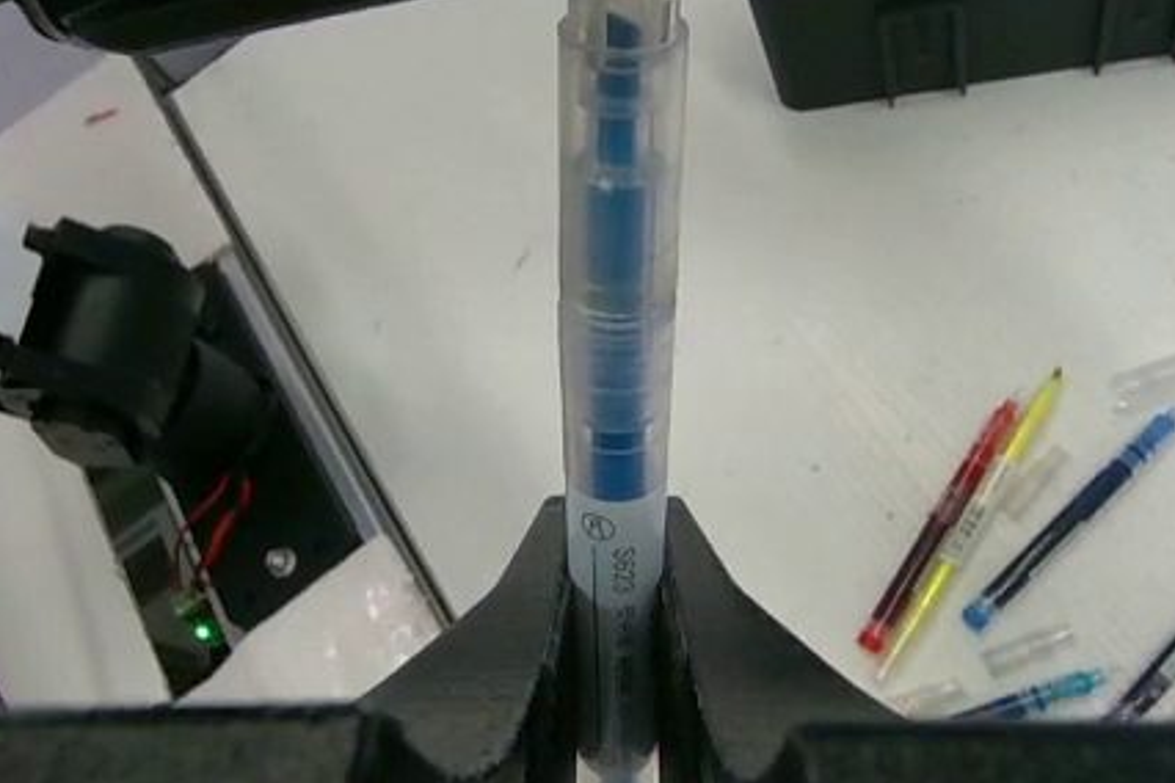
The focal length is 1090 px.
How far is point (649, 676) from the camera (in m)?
0.12
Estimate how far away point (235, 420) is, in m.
0.50
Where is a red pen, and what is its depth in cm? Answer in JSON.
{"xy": [999, 428], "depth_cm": 43.5}
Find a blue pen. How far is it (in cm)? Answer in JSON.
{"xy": [1165, 425], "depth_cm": 41.7}
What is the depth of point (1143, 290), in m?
0.45
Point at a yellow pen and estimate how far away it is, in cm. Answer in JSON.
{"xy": [980, 511], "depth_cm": 42.4}
